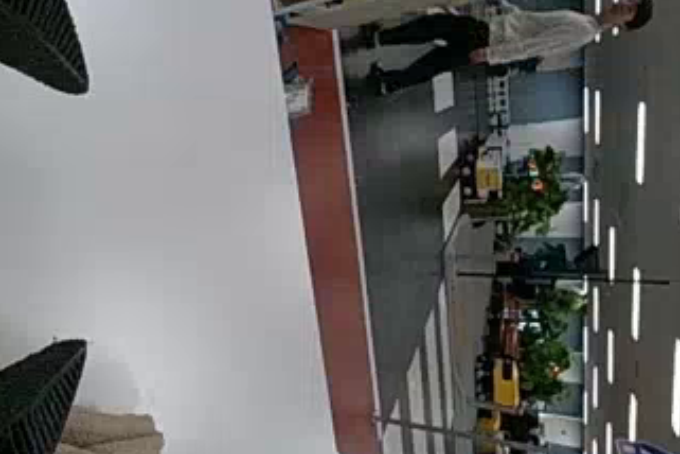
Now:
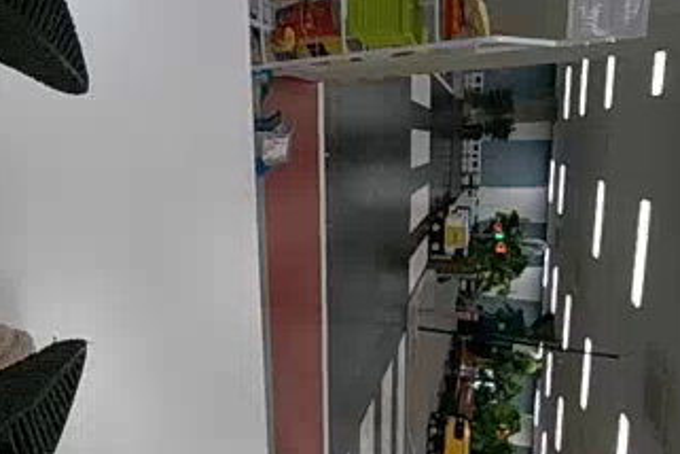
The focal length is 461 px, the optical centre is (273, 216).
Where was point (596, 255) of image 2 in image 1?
[640, 182]
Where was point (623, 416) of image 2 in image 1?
[679, 343]
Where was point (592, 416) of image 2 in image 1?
[644, 347]
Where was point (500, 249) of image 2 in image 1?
[537, 186]
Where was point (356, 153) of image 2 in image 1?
[378, 102]
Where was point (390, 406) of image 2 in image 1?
[435, 352]
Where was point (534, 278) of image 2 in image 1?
[574, 214]
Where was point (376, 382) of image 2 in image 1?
[419, 331]
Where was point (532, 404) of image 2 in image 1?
[580, 340]
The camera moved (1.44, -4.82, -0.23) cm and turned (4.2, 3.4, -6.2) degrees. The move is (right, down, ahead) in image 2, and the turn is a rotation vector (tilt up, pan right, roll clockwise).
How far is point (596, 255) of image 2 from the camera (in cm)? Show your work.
Match in image 1: (640, 182)
Lens distortion: small
With the camera's turn undone = (640, 182) rotated by (-4.2, -3.4, 6.2) degrees = (597, 253)
Shift in y = 253 − 255 = -2 px, too small to triangulate
Estimated depth ≈ 748.9 cm
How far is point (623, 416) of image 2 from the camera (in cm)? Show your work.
Match in image 1: (679, 343)
Lens distortion: small
With the camera's turn undone = (679, 343) rotated by (-4.2, -3.4, 6.2) degrees = (625, 414)
Shift in x = 625 − 623 = 2 px, too small to triangulate
Estimated depth ≈ 566.1 cm
